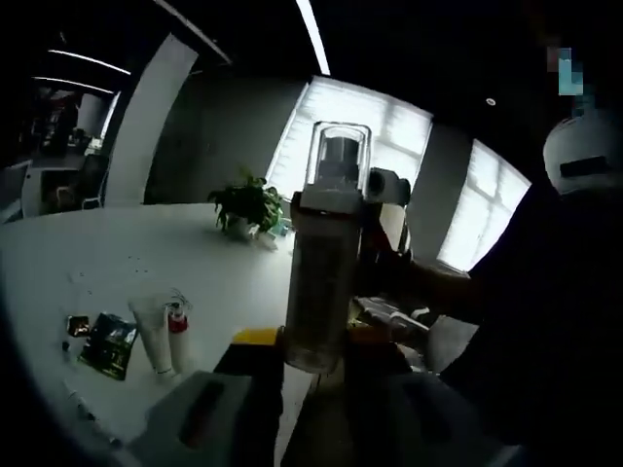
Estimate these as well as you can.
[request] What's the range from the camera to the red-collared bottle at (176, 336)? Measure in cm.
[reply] In camera coordinates, the red-collared bottle at (176, 336) has a depth of 23.4 centimeters.
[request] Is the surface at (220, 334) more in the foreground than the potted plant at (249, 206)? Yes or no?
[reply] yes
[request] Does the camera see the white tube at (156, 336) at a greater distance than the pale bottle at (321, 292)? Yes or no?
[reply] yes
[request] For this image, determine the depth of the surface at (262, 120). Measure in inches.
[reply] The depth of the surface at (262, 120) is 94.6 inches.
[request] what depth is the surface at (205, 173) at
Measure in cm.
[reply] The surface at (205, 173) appears at a camera distance of 259.3 centimeters.
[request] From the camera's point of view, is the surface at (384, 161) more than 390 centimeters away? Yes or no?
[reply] no
